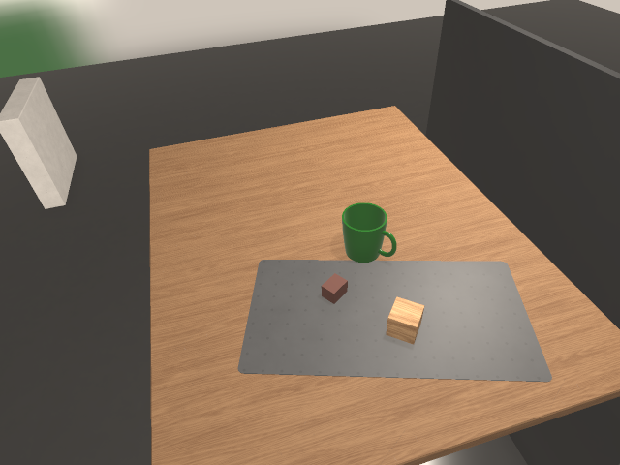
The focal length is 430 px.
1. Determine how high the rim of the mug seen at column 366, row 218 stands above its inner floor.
Roughly 9.0 cm
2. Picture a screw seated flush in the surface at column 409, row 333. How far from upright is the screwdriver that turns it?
Roughly 90 degrees
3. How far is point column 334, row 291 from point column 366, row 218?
Roughly 19.9 cm
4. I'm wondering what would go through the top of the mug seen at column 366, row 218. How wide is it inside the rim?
Roughly 8.5 cm
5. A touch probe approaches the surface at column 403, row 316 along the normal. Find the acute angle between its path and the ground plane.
Roughly 89 degrees
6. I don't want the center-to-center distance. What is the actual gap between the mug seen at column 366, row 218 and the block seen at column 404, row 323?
Roughly 12.2 cm
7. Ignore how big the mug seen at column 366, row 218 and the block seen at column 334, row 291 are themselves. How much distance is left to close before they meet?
Roughly 7.3 cm
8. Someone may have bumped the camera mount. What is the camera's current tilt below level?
Roughly 42 degrees
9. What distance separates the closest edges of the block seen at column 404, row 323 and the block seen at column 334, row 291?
Roughly 10.4 cm
